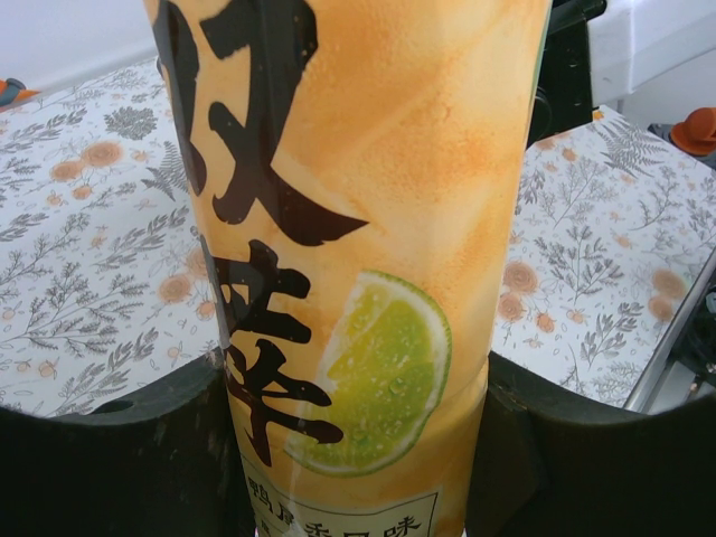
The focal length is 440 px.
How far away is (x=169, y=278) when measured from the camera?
0.421m

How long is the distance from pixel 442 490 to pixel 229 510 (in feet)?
0.162

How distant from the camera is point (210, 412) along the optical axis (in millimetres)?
91

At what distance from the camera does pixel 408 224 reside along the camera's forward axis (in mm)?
68

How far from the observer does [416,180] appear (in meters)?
0.066

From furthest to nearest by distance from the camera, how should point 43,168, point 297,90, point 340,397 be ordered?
1. point 43,168
2. point 340,397
3. point 297,90

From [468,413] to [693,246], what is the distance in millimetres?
593

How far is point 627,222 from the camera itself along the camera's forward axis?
1.774 ft

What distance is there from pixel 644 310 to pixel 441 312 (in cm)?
49.8

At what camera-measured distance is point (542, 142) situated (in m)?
0.604

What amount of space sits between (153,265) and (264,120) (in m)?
0.406

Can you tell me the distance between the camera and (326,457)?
0.088m

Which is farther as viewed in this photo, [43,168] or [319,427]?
[43,168]

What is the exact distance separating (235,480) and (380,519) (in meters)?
0.036

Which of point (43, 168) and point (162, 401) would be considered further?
point (43, 168)

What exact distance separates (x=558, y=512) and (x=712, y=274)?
597mm

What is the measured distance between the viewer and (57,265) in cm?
41.3

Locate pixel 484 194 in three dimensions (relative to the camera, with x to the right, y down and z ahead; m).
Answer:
(0.021, -0.012, 0.071)

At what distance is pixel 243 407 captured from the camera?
0.094 metres

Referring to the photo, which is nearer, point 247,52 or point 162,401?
point 247,52

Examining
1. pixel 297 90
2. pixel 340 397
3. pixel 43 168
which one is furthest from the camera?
pixel 43 168

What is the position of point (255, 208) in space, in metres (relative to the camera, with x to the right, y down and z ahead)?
(-0.016, -0.010, 0.071)

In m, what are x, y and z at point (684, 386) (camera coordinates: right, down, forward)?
(0.329, 0.116, 0.431)
